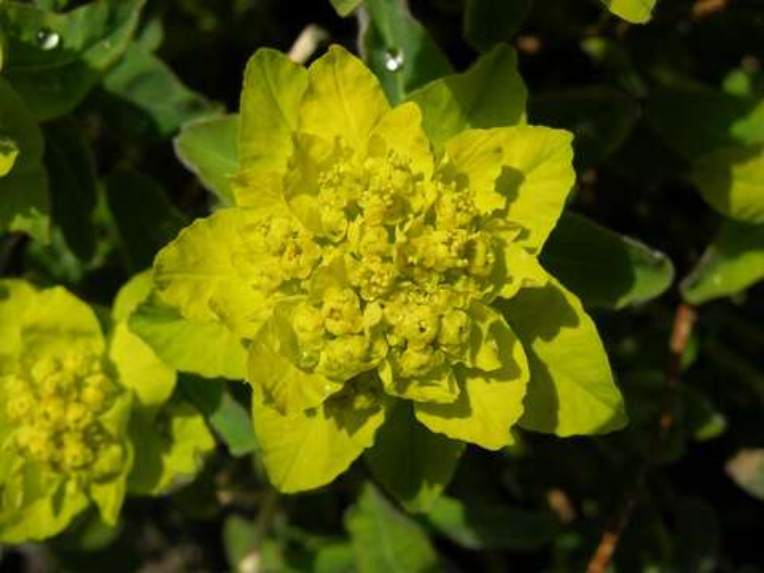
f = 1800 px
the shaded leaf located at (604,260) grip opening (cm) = 1.2
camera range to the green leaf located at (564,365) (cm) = 24.6
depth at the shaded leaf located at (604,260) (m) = 0.265
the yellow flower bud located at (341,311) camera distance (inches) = 9.1
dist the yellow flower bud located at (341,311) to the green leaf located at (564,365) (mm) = 35
